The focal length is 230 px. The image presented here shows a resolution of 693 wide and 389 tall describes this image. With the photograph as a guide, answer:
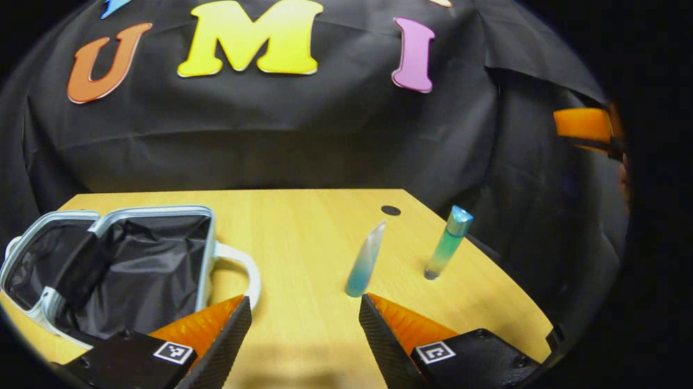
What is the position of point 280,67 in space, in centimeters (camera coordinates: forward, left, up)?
(42.3, 13.8, 34.2)

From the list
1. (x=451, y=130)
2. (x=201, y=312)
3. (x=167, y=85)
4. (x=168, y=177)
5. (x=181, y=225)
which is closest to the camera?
(x=201, y=312)

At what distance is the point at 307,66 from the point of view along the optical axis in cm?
44.3

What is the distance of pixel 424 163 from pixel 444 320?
1.774ft

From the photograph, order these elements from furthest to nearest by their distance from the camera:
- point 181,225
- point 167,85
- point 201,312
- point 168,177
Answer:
1. point 168,177
2. point 167,85
3. point 181,225
4. point 201,312

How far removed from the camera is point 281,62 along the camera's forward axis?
1.374ft

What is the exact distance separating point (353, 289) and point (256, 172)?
1.324 feet

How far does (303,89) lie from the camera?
18.36 inches

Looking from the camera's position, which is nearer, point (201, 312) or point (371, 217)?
point (201, 312)

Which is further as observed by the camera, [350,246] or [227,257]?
[350,246]

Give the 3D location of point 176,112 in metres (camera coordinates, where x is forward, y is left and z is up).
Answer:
(0.375, 0.384, 0.232)

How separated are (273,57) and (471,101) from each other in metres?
0.637

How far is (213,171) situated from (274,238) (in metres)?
0.280

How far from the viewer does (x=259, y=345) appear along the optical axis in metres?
0.175

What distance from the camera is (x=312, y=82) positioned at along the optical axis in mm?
465

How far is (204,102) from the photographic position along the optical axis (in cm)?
39.4

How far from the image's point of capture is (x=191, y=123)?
15.86 inches

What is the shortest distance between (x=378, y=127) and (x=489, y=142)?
1.409ft

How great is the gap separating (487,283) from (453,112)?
1.924ft

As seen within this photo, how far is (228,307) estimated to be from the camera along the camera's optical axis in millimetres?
101

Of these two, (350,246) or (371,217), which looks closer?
(350,246)

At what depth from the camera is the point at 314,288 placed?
0.910 ft

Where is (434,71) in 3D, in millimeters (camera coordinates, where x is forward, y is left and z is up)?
(553, -288, 428)
